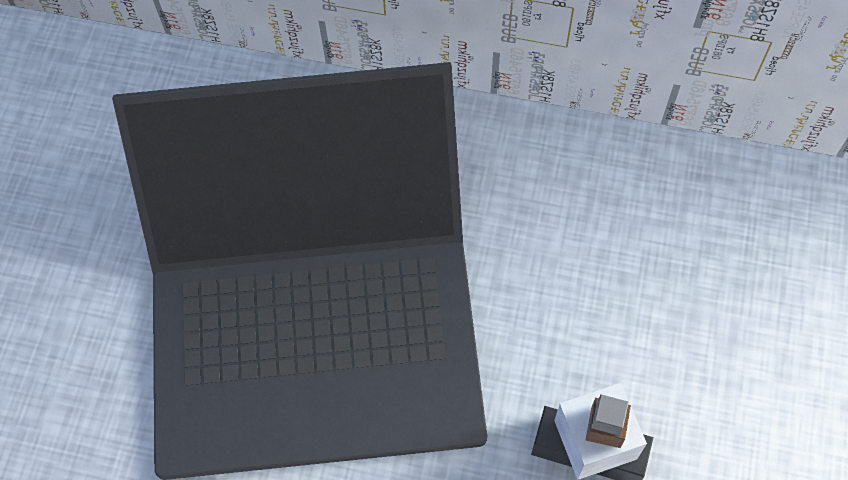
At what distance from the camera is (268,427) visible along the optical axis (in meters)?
1.157

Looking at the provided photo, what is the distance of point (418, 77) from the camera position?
1.133 meters

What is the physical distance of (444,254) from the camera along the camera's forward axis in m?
1.228

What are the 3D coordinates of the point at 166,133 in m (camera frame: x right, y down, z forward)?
(-0.251, -0.104, 1.144)

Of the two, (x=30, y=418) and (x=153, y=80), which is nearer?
(x=30, y=418)

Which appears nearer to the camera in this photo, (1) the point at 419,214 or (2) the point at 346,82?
(2) the point at 346,82

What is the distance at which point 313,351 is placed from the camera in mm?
1188

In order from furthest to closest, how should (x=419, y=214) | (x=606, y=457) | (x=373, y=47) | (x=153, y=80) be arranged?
(x=373, y=47) → (x=153, y=80) → (x=419, y=214) → (x=606, y=457)

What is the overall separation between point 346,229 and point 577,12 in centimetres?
35.4

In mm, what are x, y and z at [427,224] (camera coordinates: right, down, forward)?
(4, -16, 1219)

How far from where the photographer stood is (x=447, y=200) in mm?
1206

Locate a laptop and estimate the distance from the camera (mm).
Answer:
(305, 270), 1224 mm

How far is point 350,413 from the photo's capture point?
116.1cm

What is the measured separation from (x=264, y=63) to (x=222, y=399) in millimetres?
401

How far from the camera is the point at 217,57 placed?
53.01 inches

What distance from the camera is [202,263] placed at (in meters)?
1.225

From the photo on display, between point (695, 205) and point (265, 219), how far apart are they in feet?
1.503

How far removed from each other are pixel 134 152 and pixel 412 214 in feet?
0.936
